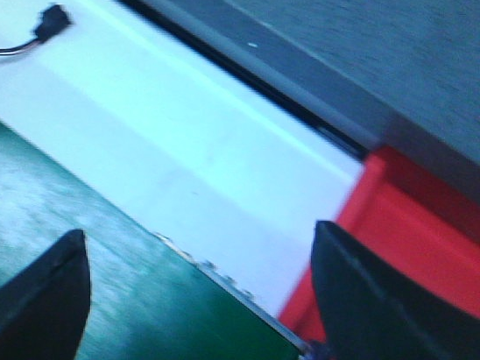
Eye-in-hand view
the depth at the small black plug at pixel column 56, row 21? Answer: Approximately 40.0cm.
